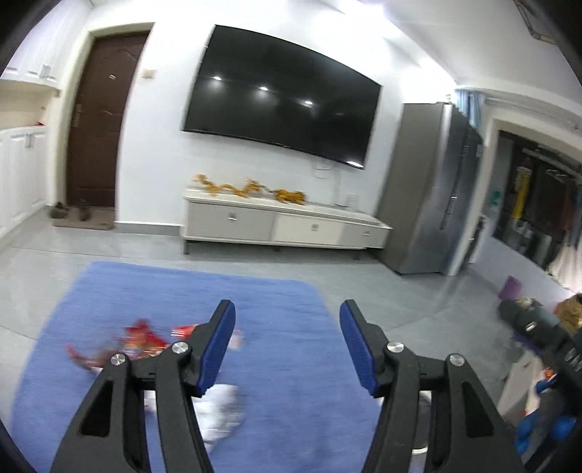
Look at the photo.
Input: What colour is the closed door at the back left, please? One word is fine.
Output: Brown
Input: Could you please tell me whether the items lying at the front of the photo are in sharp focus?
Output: No, they look blurry.
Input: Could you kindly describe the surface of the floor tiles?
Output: Smooth, shiny and reflective
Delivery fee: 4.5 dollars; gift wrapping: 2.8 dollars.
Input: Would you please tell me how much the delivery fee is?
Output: The delivery fee is 4.5 dollars.
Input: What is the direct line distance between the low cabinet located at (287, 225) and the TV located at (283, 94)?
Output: approx. 0.98 metres
